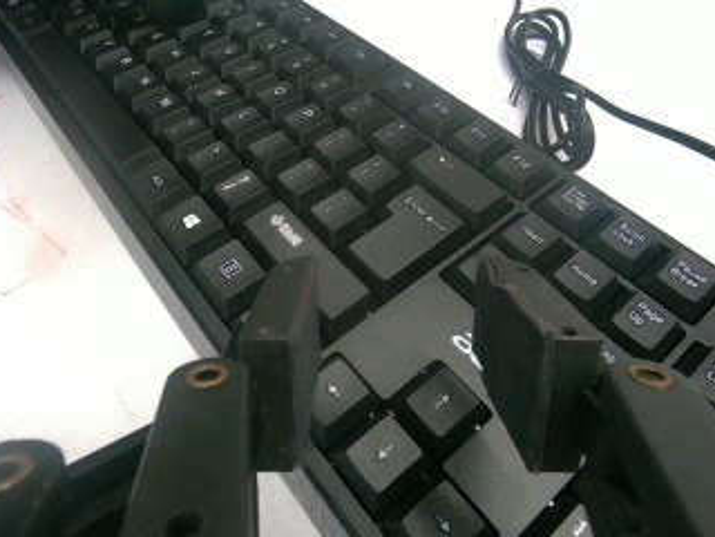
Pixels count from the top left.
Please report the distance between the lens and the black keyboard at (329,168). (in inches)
approx. 6.6 in
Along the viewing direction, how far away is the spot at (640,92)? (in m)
approx. 0.230 m
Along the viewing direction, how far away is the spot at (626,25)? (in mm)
approx. 266 mm
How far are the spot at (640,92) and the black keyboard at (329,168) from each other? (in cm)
approx. 16.5 cm
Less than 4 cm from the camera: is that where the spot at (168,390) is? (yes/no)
no
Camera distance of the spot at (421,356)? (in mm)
approx. 129 mm
